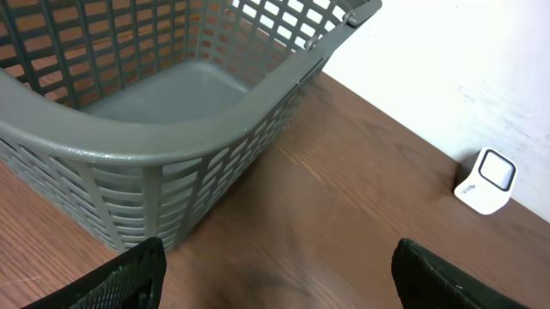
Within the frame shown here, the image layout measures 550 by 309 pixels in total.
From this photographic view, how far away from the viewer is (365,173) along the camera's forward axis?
55.5cm

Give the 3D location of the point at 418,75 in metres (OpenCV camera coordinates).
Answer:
(0.333, -0.187, 0.655)

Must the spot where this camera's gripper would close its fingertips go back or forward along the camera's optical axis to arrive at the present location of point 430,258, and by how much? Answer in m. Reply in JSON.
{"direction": "back", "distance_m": 0.019}

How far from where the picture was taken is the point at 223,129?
0.396ft

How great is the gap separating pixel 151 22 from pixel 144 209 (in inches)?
13.37

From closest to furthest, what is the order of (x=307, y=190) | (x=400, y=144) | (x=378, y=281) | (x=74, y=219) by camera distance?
1. (x=74, y=219)
2. (x=378, y=281)
3. (x=307, y=190)
4. (x=400, y=144)

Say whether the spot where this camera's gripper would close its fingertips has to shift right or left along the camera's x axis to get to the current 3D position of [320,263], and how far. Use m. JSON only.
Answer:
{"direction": "right", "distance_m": 0.065}

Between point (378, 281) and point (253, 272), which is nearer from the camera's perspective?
point (253, 272)

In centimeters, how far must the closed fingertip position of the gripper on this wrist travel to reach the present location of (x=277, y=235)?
32.5

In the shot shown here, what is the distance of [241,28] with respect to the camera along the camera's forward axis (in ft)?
1.548

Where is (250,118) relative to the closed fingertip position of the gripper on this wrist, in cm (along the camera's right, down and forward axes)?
(-1.2, -5.1, 3.7)

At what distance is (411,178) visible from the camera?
0.593 meters

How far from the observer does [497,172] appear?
1.911 ft

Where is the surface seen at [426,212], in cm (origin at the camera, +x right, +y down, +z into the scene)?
(29.3, 11.3, 54.3)

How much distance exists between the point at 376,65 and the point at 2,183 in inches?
28.59

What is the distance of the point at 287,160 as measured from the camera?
509 mm

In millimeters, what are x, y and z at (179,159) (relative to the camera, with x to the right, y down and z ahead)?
(-37, 2, 105)

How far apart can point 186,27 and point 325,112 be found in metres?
0.337

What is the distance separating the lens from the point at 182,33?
469 mm

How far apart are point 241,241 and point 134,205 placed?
22.6 cm

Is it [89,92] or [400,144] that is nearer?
[89,92]

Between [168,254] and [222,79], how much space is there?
0.329 metres

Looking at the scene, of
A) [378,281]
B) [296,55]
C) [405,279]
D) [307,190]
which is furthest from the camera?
[307,190]

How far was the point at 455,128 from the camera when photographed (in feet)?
2.213

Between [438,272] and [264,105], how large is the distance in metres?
0.103

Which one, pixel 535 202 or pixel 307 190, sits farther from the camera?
pixel 535 202

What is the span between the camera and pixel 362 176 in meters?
0.548
